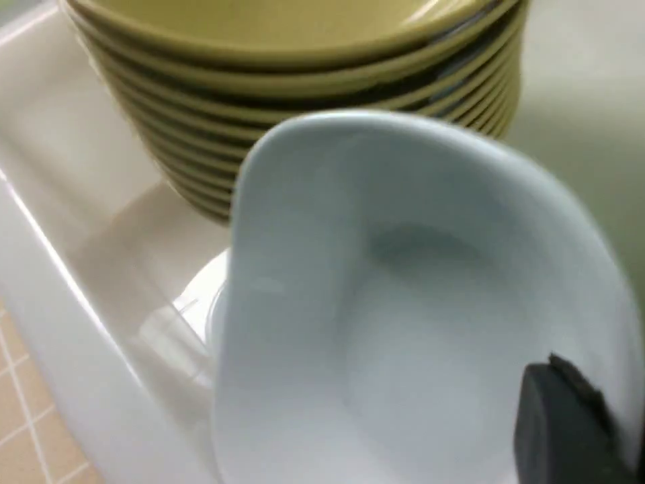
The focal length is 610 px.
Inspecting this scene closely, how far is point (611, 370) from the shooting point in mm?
102

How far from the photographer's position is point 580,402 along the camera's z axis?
95 mm

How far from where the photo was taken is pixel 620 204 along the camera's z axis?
36.5cm

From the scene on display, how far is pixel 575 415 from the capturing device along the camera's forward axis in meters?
0.09

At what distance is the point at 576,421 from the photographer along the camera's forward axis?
8.9 cm

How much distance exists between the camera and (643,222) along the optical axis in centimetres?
35.3

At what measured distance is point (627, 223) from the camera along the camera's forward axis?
35.5 cm

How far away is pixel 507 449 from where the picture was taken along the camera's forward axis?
15.1 cm

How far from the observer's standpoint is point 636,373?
9.8cm
